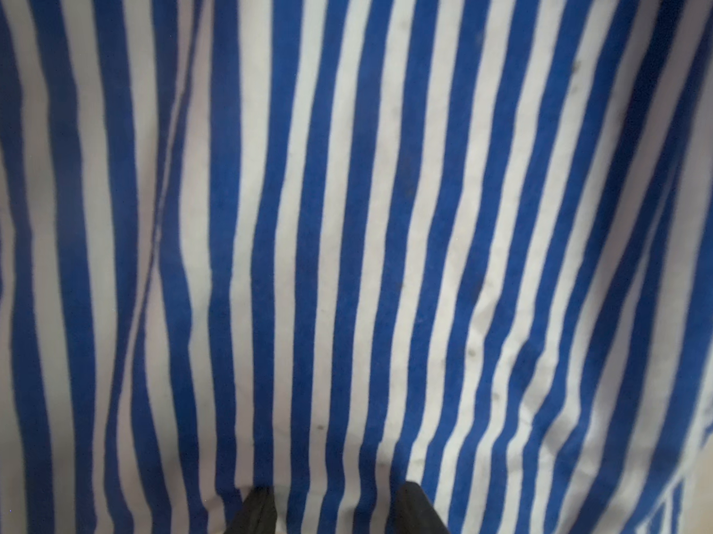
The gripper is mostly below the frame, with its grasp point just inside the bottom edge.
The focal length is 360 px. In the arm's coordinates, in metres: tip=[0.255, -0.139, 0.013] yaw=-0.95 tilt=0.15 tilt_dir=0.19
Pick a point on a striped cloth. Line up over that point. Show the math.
Striped cloth: at (331, 251)
Spot straight below the gripper: (328, 509)
Error right in the picture ≈ 0.001 m
Error up in the picture ≈ 0.065 m
Picture right, in the arm's axes = (cos(yaw), sin(yaw)) = (cos(-0.95), sin(-0.95)) = (0.582, -0.813)
Picture up, in the arm's axes = (-sin(yaw), cos(yaw)) = (0.813, 0.582)
Move = error right * picture right + error up * picture up = 0.001 * (0.582, -0.813) + 0.065 * (0.813, 0.582) = (0.053, 0.037) m
New position = tip + move = (0.255, -0.139) + (0.053, 0.037) = (0.308, -0.102) m
Distance to move = sqrt(0.053^2 + 0.037^2) = 0.065 m
Already lined up (within 0.02 m)? 0.065 >= 0.02, so no
